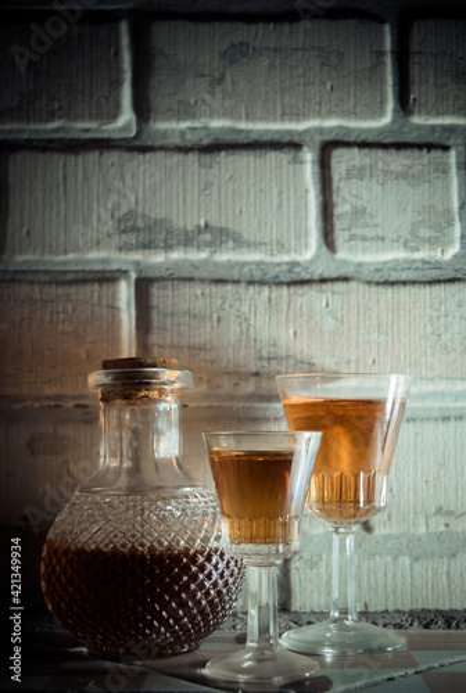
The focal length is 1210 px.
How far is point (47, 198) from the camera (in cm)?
70.2
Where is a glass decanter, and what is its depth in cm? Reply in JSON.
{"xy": [140, 530], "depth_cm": 59.5}
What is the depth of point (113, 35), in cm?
70.7
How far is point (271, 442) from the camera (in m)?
0.575
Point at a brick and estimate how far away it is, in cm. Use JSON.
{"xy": [269, 74], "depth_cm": 70.9}
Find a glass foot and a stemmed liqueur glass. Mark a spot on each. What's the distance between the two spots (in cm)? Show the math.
Glass foot: at (341, 638), depth ≈ 61.3 cm
Stemmed liqueur glass: at (347, 487), depth ≈ 63.0 cm
Difference in the image plane ≈ 7.5 cm
Depth difference = 63.0 − 61.3 = 1.7 cm
Straight-line distance = √(difference in the image plane² + depth difference²) = √(7.5² + 1.7²) = 7.7 cm
